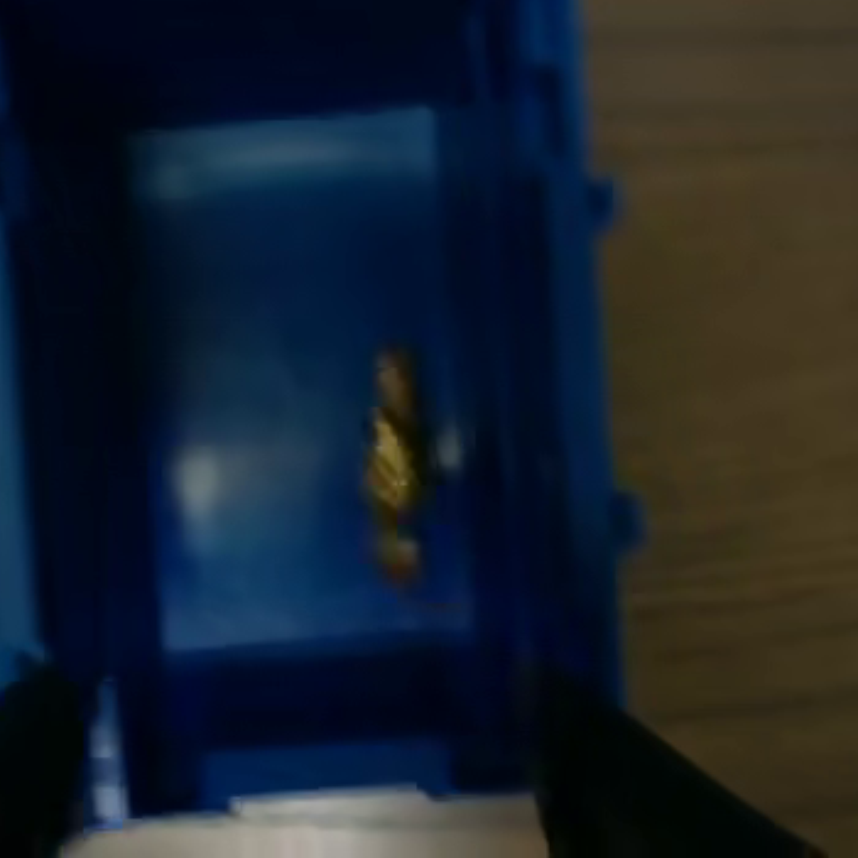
> how far till the fingertips are even with the tray at column 530, row 344
Around 58 millimetres.
> How should I move — left/right, up/down — so the gripper aims at the tray at column 530, row 344?
36 millimetres right / 20 millimetres up.
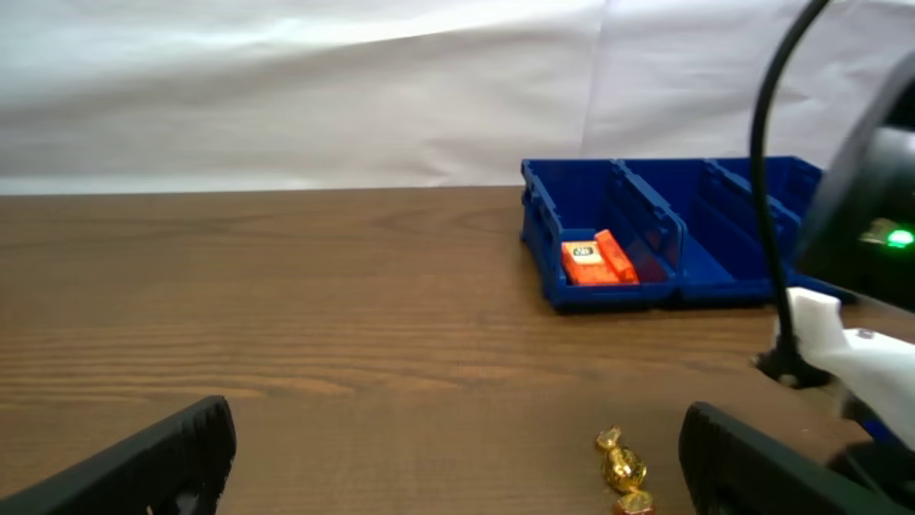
> how far till the fingertips are even with the gold candy at column 622, row 469
Around 113 millimetres.
> How should I move — left/right, up/down — so the gripper aims at the gold candy at column 622, row 469?
91 millimetres right / 146 millimetres down.
